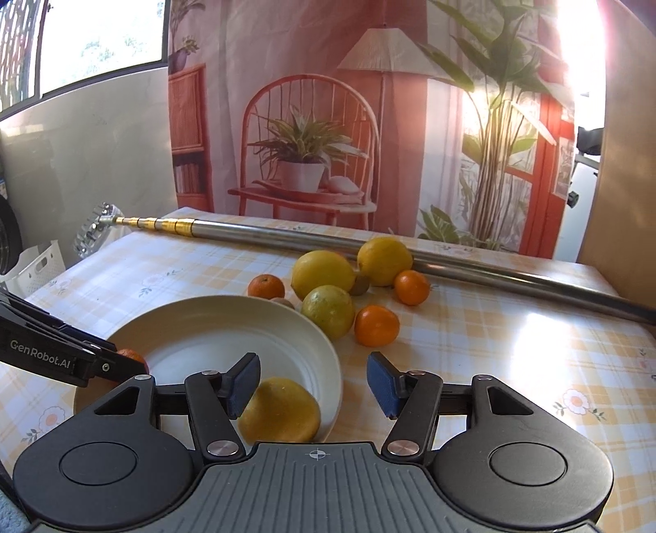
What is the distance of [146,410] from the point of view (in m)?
0.07

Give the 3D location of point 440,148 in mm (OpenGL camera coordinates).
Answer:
(306, 335, -645)

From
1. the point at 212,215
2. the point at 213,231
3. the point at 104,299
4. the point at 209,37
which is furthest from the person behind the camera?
the point at 209,37

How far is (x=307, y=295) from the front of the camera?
0.893 ft

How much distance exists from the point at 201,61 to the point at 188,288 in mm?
853

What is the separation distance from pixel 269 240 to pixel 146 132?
42.95 inches

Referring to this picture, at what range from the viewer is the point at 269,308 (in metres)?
0.27

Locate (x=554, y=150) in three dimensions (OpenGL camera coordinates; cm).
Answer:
(57.3, 32.6, -50.9)

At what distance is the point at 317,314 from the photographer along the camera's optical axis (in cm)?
25.8

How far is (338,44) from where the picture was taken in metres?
0.60

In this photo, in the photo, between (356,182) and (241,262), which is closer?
(241,262)

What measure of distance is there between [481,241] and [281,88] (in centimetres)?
67.4

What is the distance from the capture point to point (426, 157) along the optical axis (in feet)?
2.21

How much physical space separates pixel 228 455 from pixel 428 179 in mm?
771

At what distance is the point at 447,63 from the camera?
528mm

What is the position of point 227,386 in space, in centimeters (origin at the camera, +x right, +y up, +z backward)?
(-2.7, -3.2, -9.2)

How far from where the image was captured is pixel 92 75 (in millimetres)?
931

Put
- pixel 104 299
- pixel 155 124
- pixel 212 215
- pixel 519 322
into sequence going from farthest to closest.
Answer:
pixel 155 124 → pixel 212 215 → pixel 104 299 → pixel 519 322

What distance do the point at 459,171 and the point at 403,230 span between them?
225 mm

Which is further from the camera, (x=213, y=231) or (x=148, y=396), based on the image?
(x=213, y=231)

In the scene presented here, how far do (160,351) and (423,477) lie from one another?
0.833ft

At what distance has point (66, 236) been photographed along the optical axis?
104.7cm

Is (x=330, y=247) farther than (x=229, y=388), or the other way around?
(x=330, y=247)
